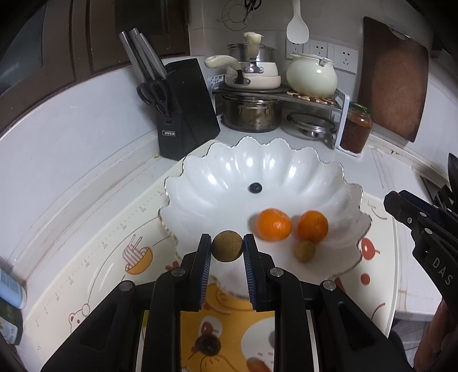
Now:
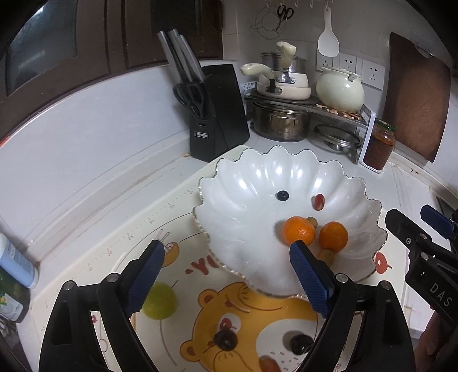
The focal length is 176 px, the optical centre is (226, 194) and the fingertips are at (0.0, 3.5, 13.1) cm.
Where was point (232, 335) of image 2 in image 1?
[214, 339]
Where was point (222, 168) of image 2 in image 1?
[189, 165]
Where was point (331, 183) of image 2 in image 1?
[306, 170]
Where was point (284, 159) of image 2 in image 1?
[254, 150]
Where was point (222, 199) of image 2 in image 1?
[191, 197]
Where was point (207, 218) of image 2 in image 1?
[173, 219]
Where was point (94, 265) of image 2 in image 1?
[74, 279]
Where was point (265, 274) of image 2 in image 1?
[239, 273]
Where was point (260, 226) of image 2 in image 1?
[232, 221]
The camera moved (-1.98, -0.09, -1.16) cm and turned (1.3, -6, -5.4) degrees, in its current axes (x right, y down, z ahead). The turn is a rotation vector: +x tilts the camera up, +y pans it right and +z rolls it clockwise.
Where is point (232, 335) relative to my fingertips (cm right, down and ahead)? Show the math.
In image 1: (214, 339)
Lens distortion: too large to triangulate
Estimated depth ~ 14.4 cm
Right of the camera ~ 0.6 cm
Down from the camera ~ 15.0 cm
Offset = (right, down, depth) - fingertips = (0.6, 15.0, 14.4) - (0.0, 3.5, 13.1) = (0.6, 11.5, 1.3) cm
Would closing now pinch that exact spot? no
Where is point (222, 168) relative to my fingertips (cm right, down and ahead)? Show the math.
In image 1: (189, 165)
Lens distortion: too large to triangulate
Estimated depth ~ 29.7 cm
Right of the camera = (x - centre x) * depth / focal length = (222 - 226) * 29.7 / 176 = -0.7 cm
Down from the camera = (y - centre y) * depth / focal length = (168 - 194) * 29.7 / 176 = -4.4 cm
Offset = (right, down, depth) - fingertips = (-0.7, -4.4, 29.7) - (0.0, 3.5, 13.1) = (-0.7, -7.9, 16.6) cm
Would closing now pinch that exact spot? no
